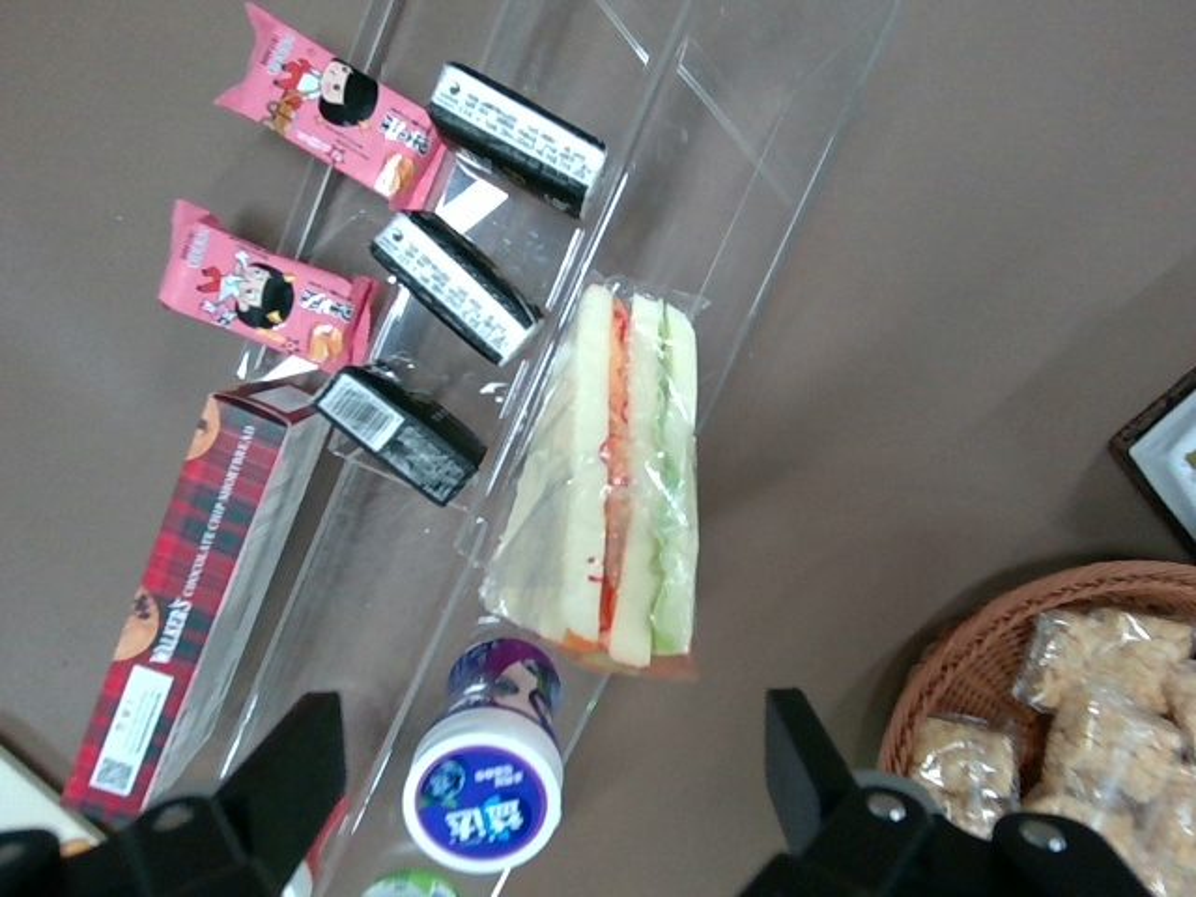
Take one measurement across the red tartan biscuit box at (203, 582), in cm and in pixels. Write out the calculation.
Actual size ≈ 24.7 cm
Edges: (112, 820), (280, 382)
Size in the image = √((280 - 112)² + (820 - 382)²) = 469 px
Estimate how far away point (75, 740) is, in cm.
48.6
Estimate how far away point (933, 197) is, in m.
0.44
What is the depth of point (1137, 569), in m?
0.43
